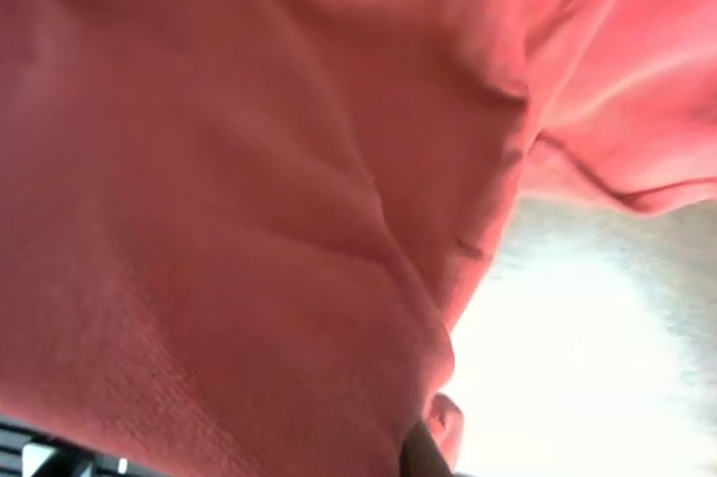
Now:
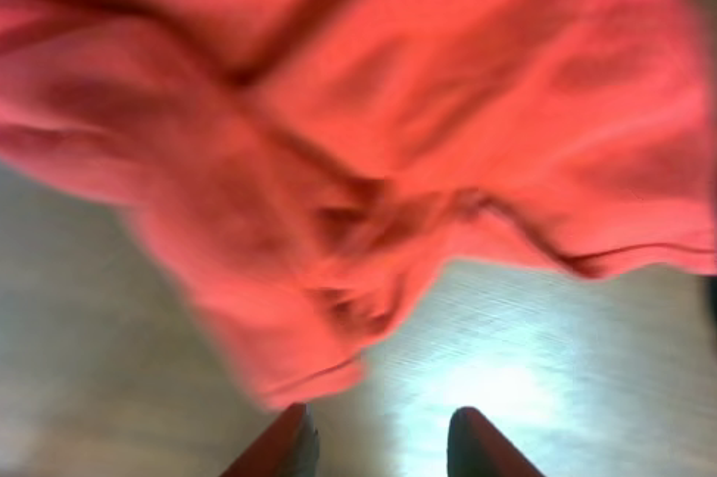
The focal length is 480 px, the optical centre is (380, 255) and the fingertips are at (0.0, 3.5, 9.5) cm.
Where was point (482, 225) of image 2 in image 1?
[537, 158]
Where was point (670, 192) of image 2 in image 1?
out of view
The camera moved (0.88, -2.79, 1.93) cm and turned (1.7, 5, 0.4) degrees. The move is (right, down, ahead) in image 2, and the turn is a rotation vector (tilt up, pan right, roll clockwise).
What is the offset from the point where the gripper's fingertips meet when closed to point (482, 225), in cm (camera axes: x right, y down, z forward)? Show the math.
Match in image 1: (537, 158)
Lens distortion: small
With the camera's turn undone = (537, 158) rotated by (-1.7, -5, -0.4) degrees = (490, 174)
Disparity in y = 174 - 225 = -51 px
Pixels from centre = 174 - 255 = -81 px
Depth = (focal length * move down - pixels from centre * move ahead) / disparity = (480 * (-2.79) - (-81) * 1.93) / (-51) = (-1339.2 - (-156.33)) / (-51) = -1182.87 / (-51) = 23.2 cm
Right of the camera = (x - centre x) * depth / focal length = (482 - 380) * 23.2 / 480 = 4.9 cm
Down from the camera = (y - centre y) * depth / focal length = (225 - 255) * 23.2 / 480 = -1.4 cm
From the fingertips = (right, down, depth) - fingertips = (4.9, -1.4, 23.2) - (0.0, 3.5, 9.5) = (4.9, -4.9, 13.7) cm
If I closed now, would that point be between the fingertips? no
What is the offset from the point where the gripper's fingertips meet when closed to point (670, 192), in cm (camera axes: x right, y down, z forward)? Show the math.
Match in image 1: out of view, so can't triangulate
Depth: about 22.3 cm
Right of the camera = (x - centre x) * depth / focal length = (670 - 380) * 22.3 / 480 = 13.5 cm
Down from the camera = (y - centre y) * depth / focal length = (192 - 255) * 22.3 / 480 = -2.9 cm
From the fingertips = (right, down, depth) - fingertips = (13.5, -2.9, 22.3) - (0.0, 3.5, 9.5) = (13.5, -6.4, 12.8) cm
If I closed now, would that point be between the fingertips? no
